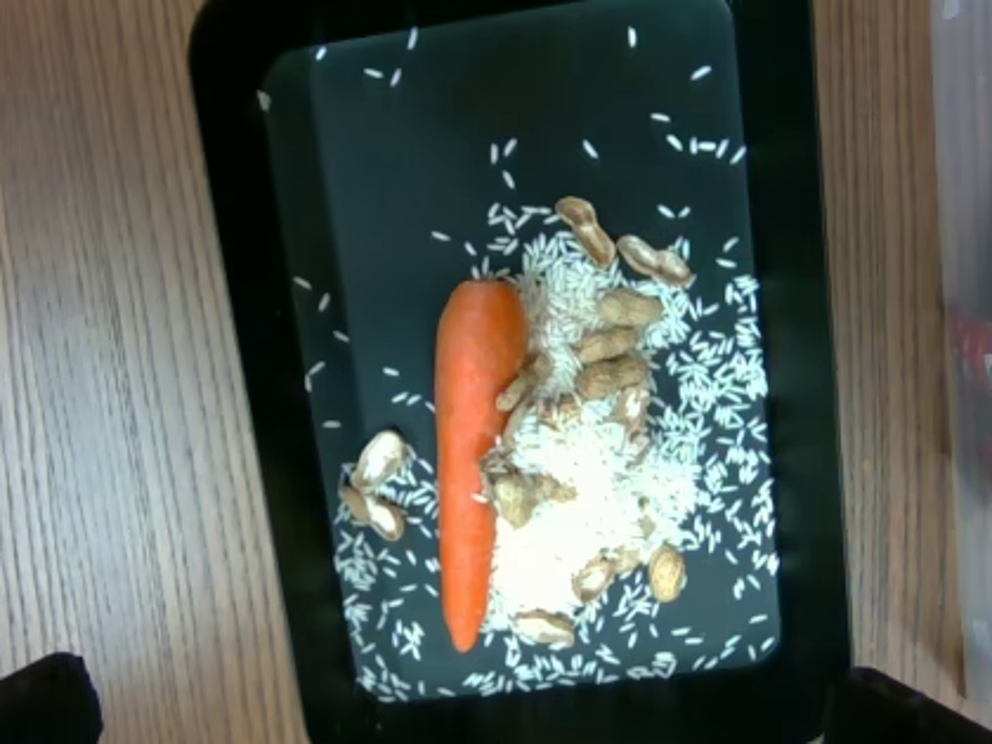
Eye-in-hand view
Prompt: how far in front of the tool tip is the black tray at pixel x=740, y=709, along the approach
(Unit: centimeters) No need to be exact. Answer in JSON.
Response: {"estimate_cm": 15}

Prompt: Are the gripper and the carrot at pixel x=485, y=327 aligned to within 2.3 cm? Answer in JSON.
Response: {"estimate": true}

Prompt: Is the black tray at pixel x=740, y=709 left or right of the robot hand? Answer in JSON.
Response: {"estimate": "right"}

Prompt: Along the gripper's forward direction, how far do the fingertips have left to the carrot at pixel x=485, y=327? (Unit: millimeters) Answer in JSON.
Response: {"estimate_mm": 173}

